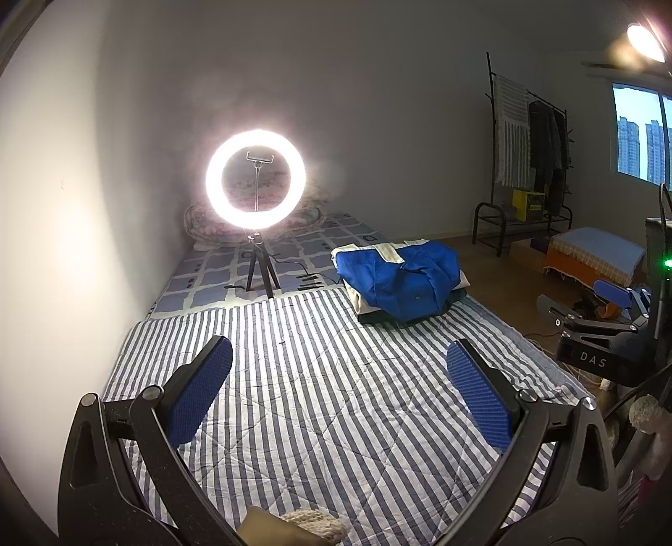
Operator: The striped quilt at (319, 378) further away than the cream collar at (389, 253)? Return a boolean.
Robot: False
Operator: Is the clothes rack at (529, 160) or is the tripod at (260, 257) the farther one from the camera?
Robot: The clothes rack.
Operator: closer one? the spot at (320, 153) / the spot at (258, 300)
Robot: The spot at (258, 300).
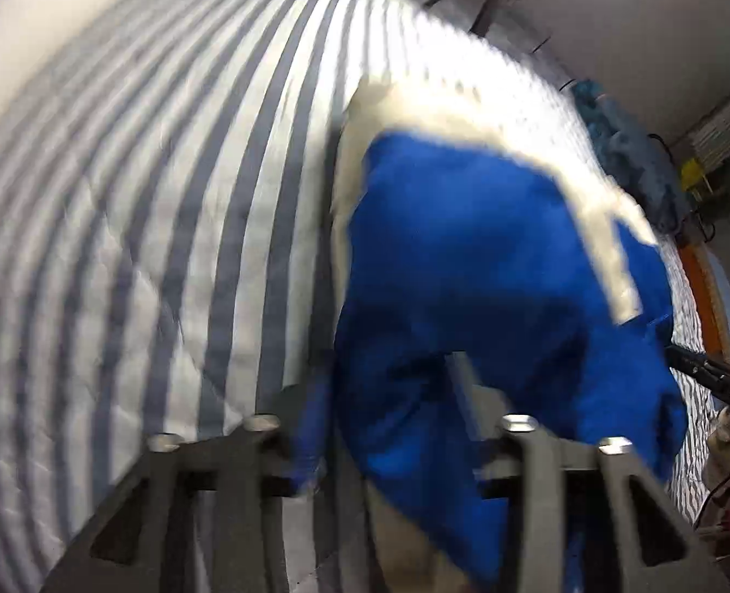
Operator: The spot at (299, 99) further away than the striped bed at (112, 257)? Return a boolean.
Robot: True
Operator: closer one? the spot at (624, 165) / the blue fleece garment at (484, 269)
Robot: The blue fleece garment at (484, 269).
